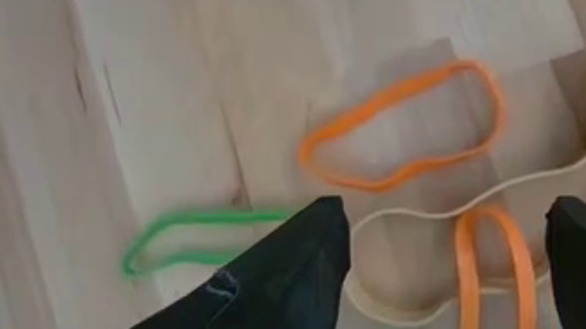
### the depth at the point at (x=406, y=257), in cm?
20.9 cm

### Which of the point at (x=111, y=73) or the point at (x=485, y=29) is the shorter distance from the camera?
the point at (x=485, y=29)

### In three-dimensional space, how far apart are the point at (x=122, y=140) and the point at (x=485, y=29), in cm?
14.5 cm

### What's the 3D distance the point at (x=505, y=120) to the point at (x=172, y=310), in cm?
15.8 cm

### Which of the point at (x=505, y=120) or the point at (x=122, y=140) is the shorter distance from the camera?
the point at (x=505, y=120)

